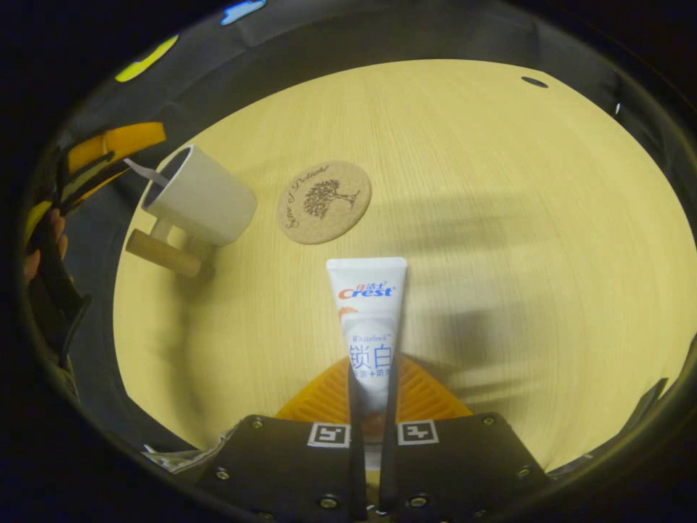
Would the spot at [239, 226] be farther from the viewpoint than the cup seen at [200, 192]? Answer yes or no. yes
What distance is the toothpaste seen at [368, 319] from the camera at, in cm? Roughly 13.9cm.
Looking at this photo, what's the depth of the coaster seen at [324, 201], in cm? Its depth is about 21.1cm.
Quick one: depth of the spot at [449, 423], in cm? Somewhere near 5.9cm.
How far is the desktop seen at [523, 218] from me, looking through this camera, in cm? Maybe 14.8cm.
The coaster seen at [324, 201] from the desktop seen at [523, 218], distance, in cm? Close to 17.6cm.
